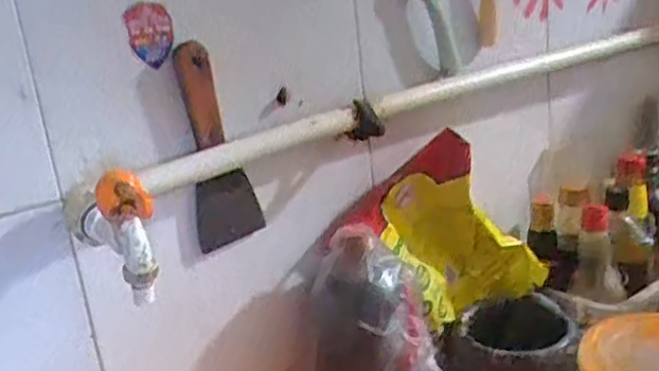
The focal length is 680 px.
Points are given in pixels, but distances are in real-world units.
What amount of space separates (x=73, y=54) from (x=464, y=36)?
467 mm

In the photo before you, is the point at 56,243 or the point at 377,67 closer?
the point at 56,243

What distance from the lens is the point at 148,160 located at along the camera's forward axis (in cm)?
59.3

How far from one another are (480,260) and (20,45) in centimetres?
53.0

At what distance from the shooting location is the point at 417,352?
68.1cm

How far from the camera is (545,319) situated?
0.768 m

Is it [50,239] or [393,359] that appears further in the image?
[393,359]

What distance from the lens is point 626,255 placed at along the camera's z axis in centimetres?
78.1

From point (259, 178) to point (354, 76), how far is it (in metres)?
0.179

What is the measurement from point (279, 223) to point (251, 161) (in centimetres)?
7.4

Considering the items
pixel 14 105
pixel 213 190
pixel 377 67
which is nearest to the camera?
pixel 14 105

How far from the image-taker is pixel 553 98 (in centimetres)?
87.8

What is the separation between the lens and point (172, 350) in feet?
2.164

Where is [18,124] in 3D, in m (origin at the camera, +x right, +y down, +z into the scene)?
(-0.242, -0.047, 0.531)

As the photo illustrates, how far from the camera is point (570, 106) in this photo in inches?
37.61

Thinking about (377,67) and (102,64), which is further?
(377,67)

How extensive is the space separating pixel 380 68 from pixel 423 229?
18.4cm

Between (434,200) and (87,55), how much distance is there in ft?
1.257

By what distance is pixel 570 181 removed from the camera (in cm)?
107.8

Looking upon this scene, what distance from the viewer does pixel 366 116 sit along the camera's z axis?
2.254 feet

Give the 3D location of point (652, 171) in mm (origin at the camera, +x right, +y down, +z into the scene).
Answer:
(425, -19, 897)

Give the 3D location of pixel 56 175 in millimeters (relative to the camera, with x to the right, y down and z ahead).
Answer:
(-222, -8, 555)

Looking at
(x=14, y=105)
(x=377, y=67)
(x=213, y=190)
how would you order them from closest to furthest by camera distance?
(x=14, y=105) < (x=213, y=190) < (x=377, y=67)
